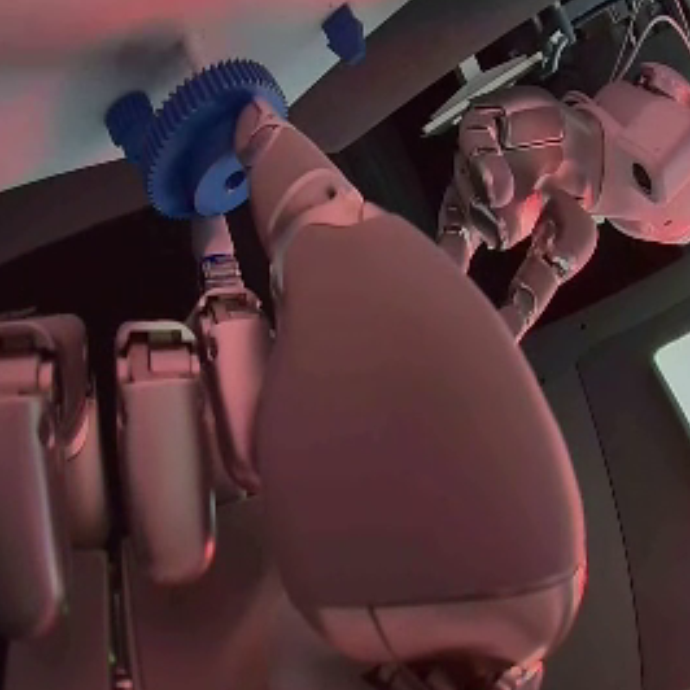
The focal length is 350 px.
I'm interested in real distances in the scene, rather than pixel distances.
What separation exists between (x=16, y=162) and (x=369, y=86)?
351 mm

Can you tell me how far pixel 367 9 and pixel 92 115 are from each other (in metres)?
0.163

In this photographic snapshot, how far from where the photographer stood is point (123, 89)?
108 millimetres

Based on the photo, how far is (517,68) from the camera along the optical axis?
1144mm

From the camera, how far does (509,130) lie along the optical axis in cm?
18.1

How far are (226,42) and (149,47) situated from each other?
0.136 feet

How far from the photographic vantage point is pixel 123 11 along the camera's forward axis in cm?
7.4

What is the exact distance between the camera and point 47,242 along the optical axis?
0.590ft

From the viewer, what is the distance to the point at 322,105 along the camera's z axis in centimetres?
31.5

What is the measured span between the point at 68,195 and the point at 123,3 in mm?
129

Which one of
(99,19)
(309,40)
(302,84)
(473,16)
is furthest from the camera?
(473,16)

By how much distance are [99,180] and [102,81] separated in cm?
9.3

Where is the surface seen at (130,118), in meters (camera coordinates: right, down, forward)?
(-0.088, -0.075, 0.114)

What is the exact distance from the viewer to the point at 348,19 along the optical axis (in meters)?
0.155

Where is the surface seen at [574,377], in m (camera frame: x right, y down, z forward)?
(1.638, 0.224, 2.241)

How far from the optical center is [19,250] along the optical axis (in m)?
0.159

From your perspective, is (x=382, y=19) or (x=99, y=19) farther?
(x=382, y=19)

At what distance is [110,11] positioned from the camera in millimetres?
71

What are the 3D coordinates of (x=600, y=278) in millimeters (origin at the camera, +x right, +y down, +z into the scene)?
(2222, -381, 2593)

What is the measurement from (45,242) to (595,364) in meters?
2.835

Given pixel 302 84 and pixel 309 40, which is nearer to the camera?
pixel 309 40

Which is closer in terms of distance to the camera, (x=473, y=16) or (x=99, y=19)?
(x=99, y=19)

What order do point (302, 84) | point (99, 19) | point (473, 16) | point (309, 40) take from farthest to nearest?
point (473, 16) > point (302, 84) > point (309, 40) > point (99, 19)
